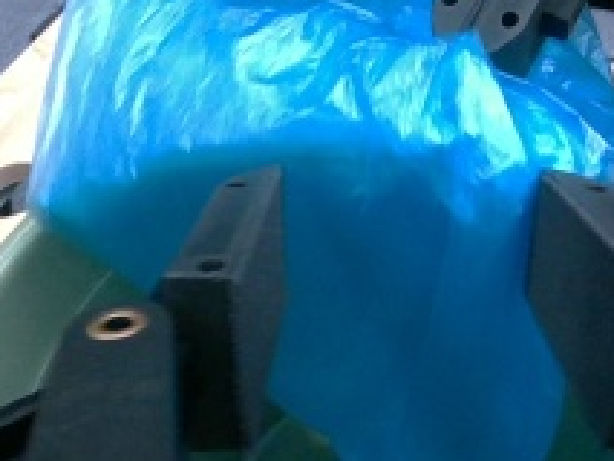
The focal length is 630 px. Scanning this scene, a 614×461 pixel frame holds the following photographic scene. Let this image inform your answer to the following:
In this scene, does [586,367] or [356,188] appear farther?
[356,188]

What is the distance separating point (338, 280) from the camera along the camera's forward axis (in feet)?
0.408

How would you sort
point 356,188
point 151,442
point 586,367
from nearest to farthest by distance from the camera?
point 151,442, point 586,367, point 356,188

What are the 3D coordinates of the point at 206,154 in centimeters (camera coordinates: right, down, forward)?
(-2.0, -1.5, 12.6)

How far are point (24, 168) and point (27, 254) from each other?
32.5 centimetres

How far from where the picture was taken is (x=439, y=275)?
11.9cm

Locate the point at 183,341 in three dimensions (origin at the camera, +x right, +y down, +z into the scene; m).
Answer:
(-0.014, 0.013, 0.074)

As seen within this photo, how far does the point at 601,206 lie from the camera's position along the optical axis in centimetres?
8.2

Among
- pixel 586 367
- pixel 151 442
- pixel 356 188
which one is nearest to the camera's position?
pixel 151 442

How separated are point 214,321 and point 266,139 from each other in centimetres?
5.4

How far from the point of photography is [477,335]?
0.122m

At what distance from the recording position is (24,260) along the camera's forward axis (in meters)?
0.162

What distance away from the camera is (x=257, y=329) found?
0.273 feet

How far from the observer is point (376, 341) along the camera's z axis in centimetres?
13.4

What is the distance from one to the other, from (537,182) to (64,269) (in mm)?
129

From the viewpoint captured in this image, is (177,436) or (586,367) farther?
(586,367)

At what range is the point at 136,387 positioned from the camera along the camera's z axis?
0.063 meters

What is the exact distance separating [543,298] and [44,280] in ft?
0.421

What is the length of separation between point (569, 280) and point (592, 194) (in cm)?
1.3

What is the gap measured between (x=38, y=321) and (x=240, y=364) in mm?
111

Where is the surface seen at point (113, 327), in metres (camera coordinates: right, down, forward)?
(-0.022, 0.011, 0.074)

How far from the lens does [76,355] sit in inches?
2.68
